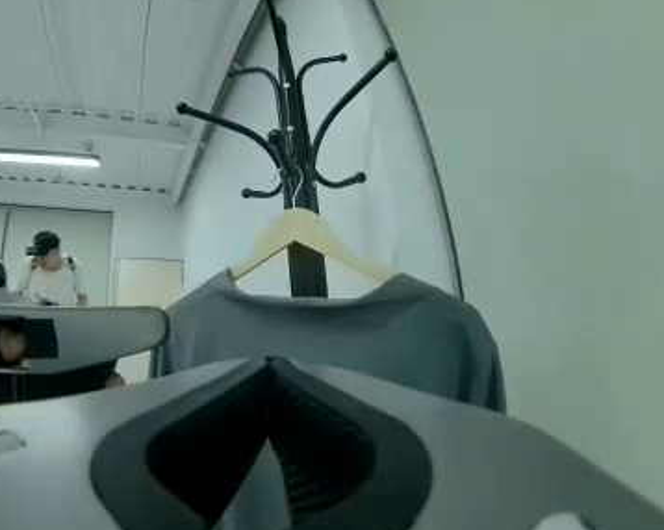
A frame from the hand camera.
Question: How far from the camera would you say pixel 269,236 is (cm)?
Answer: 37.6 centimeters.

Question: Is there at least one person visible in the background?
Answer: Yes, there is.

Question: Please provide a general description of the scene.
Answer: A grey garment hangs on a pale hanger from a black coat stand with curved arms, beside a plain wall. The grey and black parts of what appears to be a gripper occupy the foreground. On the left, a person in a white top and dark headwear is visible in the background beneath a lit ceiling fixture.

Question: What's the range from the camera to the shirt seen at 340,336 (cm)?
Answer: 32.5 centimeters.

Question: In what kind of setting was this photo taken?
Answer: The photo was taken indoors, in a room with pale walls and a white ceiling.

